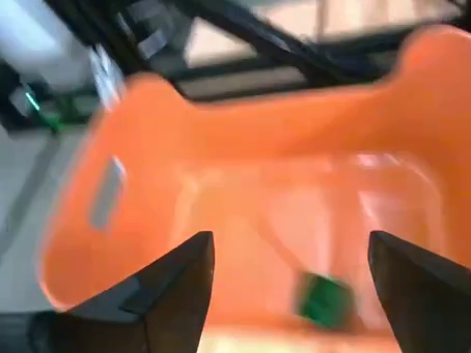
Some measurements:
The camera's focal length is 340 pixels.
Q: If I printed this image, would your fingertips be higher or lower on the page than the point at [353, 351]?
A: In the image, the fingertips appear higher than the point at [353, 351].
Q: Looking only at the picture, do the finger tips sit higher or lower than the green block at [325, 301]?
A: The finger tips are higher in the picture.
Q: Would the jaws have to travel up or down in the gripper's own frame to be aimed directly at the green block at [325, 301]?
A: It's down.
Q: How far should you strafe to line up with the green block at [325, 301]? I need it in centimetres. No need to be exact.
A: Probably 4 cm to the right.
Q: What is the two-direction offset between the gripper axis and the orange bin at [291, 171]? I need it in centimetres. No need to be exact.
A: It's 2 cm to the right and 4 cm down.
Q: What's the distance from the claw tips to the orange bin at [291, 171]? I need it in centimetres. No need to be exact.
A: The orange bin at [291, 171] is 22 cm away.
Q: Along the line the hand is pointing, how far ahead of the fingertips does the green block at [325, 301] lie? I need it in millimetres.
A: Something like 112 mm.
